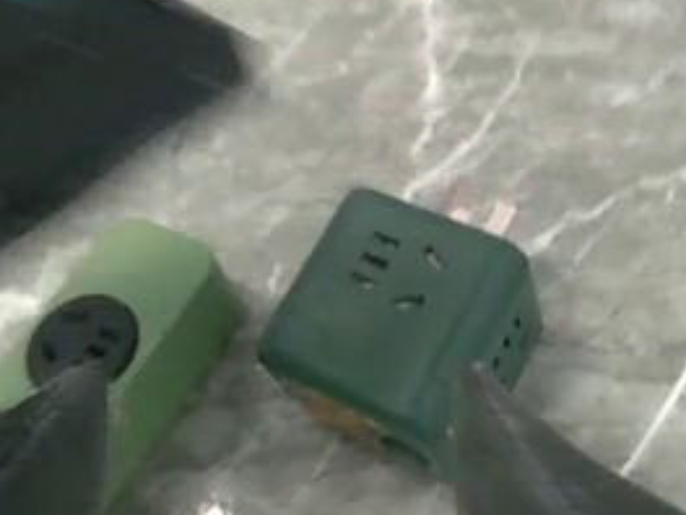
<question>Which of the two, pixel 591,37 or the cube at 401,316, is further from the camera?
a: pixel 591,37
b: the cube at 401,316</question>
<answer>a</answer>
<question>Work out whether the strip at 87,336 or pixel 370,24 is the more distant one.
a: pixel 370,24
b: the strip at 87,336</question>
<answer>a</answer>
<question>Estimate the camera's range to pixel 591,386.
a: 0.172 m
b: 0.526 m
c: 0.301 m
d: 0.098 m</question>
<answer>c</answer>
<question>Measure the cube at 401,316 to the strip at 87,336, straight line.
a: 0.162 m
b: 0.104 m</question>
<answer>b</answer>
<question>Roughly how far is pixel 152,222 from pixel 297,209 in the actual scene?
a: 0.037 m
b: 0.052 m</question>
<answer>b</answer>
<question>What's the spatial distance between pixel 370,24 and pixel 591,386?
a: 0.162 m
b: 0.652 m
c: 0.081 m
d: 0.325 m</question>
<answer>a</answer>
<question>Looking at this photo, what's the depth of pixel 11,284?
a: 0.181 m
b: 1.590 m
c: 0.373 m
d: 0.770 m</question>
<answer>c</answer>
